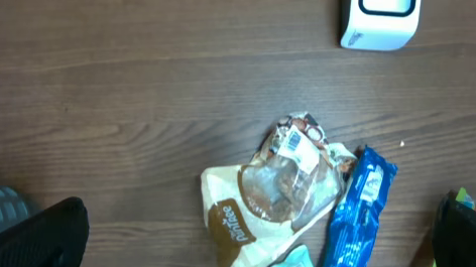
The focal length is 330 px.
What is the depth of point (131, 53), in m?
0.457
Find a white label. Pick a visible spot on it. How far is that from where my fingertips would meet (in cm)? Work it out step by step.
Where the fingertips would meet: at (252, 218), depth: about 9.5 cm
White label: at (298, 149), depth: about 39.6 cm
Forward = object depth - fingertip depth = 39.6 - 9.5 = 30.1 cm
Right of the fingertips: about 5.1 cm
Down from the fingertips: about 2.3 cm
Distance = sqrt(forward^2 + right^2 + down^2) = sqrt(30.1^2 + 5.1^2 + 2.3^2) = 30.6 cm
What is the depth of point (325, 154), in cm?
41.4
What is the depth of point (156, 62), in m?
0.455
